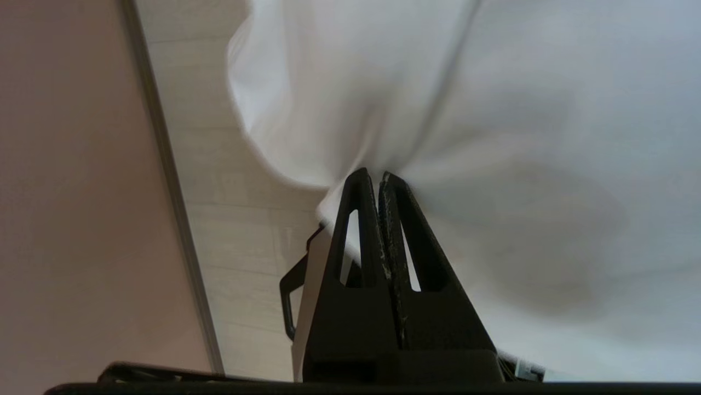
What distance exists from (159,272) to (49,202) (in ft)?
1.057

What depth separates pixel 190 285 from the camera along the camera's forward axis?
3.344 ft

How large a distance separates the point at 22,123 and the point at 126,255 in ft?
1.109

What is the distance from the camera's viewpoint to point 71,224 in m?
0.698

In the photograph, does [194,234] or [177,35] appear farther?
[194,234]

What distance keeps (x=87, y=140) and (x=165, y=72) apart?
0.804 feet

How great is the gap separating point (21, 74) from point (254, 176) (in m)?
0.456

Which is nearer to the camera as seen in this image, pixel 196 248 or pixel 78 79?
pixel 78 79

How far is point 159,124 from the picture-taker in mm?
869

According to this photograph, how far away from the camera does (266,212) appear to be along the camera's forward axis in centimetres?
91.8

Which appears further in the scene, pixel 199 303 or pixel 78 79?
pixel 199 303

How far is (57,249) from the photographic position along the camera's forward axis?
678mm

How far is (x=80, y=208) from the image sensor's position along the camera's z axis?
711mm

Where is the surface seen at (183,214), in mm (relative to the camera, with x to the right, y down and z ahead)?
(-464, 40, 977)

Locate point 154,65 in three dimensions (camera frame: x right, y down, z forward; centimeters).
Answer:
(-47.1, -32.2, 84.5)

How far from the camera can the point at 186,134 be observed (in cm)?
90.3

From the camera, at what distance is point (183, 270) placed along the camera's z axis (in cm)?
99.1

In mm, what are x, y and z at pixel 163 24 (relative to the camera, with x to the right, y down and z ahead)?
(-425, -396, 798)

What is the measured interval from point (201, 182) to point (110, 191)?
0.225 meters

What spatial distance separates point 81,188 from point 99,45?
0.292 m

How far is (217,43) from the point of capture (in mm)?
771
